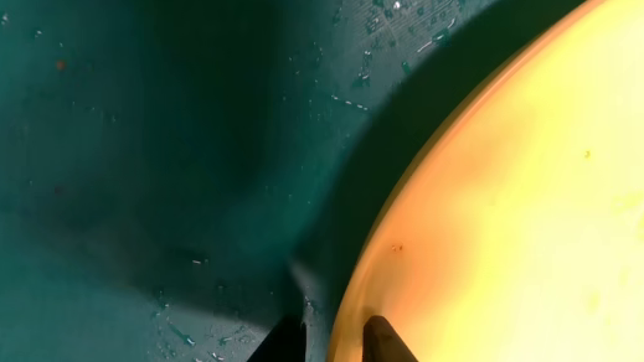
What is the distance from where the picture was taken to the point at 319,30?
0.246 feet

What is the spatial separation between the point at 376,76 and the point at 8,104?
68 millimetres

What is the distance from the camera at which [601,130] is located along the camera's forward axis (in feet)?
0.28

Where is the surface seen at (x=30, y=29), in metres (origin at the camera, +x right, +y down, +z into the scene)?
(-0.050, -0.026, 0.071)

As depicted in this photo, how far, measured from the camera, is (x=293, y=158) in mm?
83

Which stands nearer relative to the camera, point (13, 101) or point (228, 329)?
point (13, 101)

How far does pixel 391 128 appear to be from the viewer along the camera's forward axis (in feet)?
0.27

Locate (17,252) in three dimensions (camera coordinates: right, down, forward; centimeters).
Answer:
(-6.3, 1.5, 8.5)

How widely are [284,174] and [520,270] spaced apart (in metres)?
0.06

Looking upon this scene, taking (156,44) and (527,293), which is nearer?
(156,44)

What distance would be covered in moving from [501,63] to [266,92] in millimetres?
47

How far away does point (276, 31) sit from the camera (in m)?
0.07

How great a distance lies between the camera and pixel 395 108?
0.266ft

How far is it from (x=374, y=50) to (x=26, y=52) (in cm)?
6.2

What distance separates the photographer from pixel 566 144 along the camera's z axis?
0.09 meters

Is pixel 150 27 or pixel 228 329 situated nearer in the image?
pixel 150 27

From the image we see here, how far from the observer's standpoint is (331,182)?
86 mm

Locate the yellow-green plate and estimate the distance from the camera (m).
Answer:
(531, 217), 0.091 m
